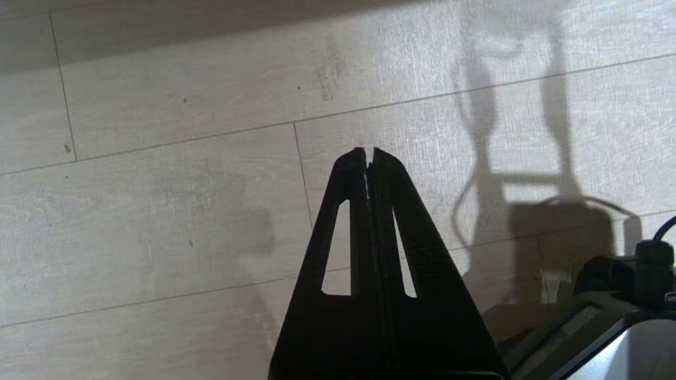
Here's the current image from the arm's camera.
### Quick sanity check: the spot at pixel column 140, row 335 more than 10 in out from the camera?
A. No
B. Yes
B. Yes

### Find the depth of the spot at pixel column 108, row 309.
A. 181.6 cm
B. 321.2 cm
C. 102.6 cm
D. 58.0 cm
D. 58.0 cm

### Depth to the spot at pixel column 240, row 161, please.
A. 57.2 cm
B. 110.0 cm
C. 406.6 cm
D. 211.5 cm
A. 57.2 cm

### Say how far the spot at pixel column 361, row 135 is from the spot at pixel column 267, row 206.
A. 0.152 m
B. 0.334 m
A. 0.152 m

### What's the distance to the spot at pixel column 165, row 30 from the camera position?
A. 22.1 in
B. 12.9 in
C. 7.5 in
A. 22.1 in

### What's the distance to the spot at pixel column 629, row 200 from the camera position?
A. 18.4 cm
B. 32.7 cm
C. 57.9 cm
C. 57.9 cm

